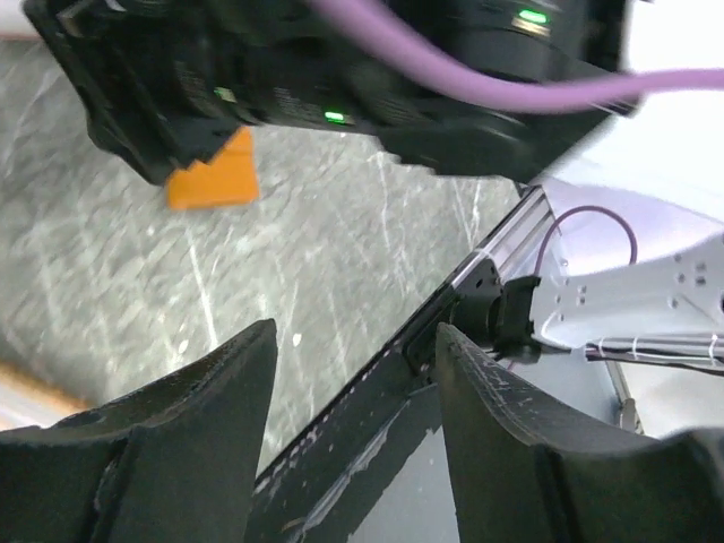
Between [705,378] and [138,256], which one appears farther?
[705,378]

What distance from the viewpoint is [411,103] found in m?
0.174

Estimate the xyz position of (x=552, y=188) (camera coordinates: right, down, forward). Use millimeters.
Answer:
(301, -131, 762)

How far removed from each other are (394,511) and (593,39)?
1.622 feet

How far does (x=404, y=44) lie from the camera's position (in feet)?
0.487

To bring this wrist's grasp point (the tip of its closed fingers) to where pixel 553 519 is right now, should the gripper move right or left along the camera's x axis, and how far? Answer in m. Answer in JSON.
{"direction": "right", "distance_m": 0.025}

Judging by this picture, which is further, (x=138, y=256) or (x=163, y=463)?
(x=138, y=256)

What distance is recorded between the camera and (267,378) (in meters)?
0.138

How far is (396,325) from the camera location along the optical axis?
1.794ft

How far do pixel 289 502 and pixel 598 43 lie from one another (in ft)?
1.411

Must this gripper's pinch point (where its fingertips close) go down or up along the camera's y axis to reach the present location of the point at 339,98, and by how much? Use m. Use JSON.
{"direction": "up", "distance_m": 0.086}

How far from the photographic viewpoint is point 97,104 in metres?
0.240

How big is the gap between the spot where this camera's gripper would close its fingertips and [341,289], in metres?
0.352

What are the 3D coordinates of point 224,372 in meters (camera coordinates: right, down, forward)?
(-0.028, 0.021, 0.101)

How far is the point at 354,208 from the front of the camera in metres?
0.520

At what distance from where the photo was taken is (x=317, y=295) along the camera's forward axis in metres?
0.481

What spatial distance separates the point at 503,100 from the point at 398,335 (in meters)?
0.417

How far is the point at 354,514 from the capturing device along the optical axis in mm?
486

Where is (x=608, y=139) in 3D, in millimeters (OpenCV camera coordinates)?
(90, -48, 175)

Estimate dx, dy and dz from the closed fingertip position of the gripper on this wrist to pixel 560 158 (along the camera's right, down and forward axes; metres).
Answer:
(0.076, -0.060, 0.030)

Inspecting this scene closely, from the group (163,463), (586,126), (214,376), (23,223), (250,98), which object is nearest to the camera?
(163,463)

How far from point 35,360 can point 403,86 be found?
31.1 cm

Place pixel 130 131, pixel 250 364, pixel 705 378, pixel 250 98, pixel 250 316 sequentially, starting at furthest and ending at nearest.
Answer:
pixel 705 378
pixel 250 316
pixel 130 131
pixel 250 98
pixel 250 364

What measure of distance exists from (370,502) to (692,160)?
0.441 m

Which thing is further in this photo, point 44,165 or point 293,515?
point 293,515

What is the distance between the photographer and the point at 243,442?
0.370ft

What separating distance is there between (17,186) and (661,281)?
468 mm
